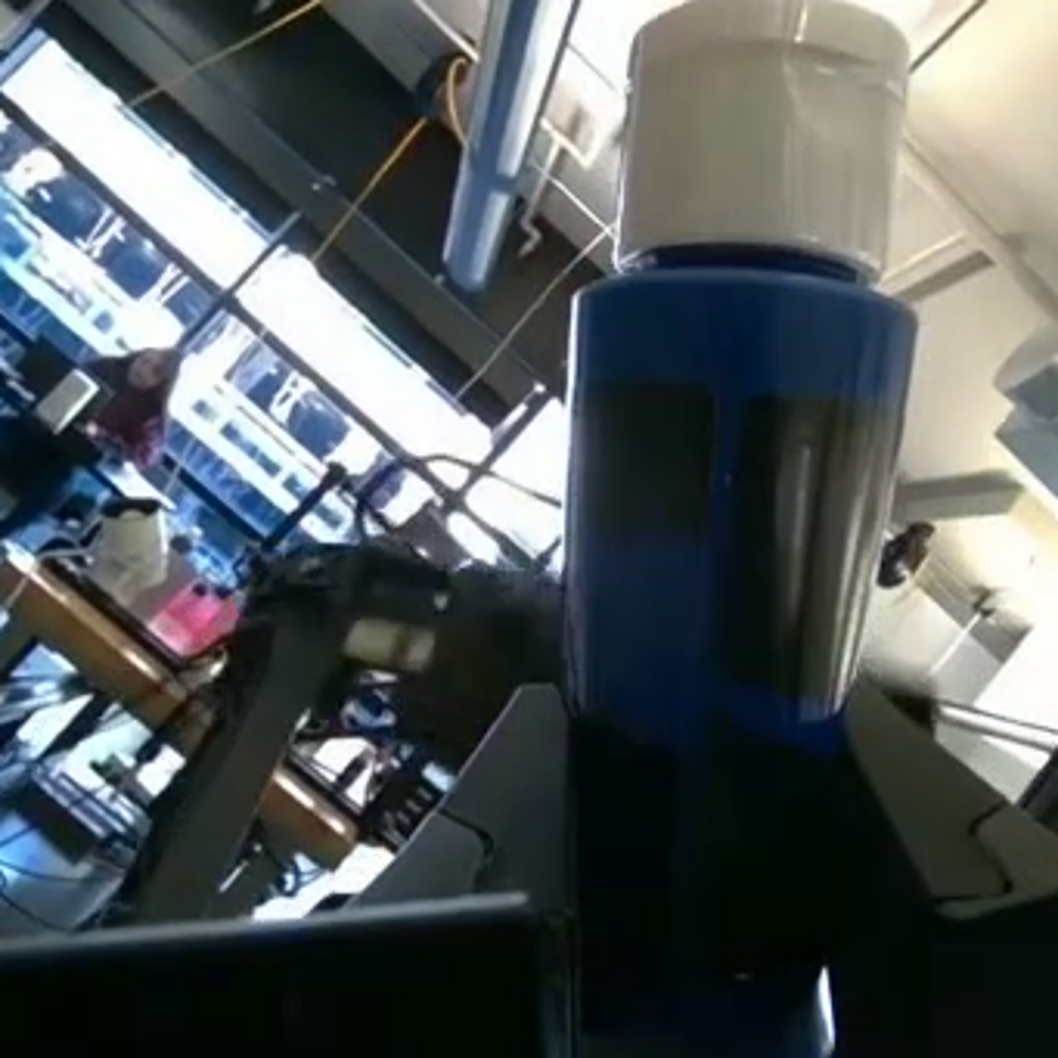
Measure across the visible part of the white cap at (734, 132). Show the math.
Actual span ≈ 2.4 cm
Edges: (626, 127), (899, 141)
Apparent span = sqrt((899 - 626)^2 + (141 - 127)^2) = 273 px
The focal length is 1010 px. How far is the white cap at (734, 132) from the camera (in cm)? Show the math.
Distance from the camera = focal length * actual span / apparent span = 1010 * 2.4 / 273 = 8.9 cm
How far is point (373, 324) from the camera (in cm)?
407.0
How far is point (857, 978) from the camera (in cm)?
7.8
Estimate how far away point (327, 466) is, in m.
3.878
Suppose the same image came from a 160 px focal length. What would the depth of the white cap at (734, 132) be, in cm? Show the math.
Distance from the camera = focal length * actual span / apparent span = 160 * 2.4 / 273 = 1.4 cm
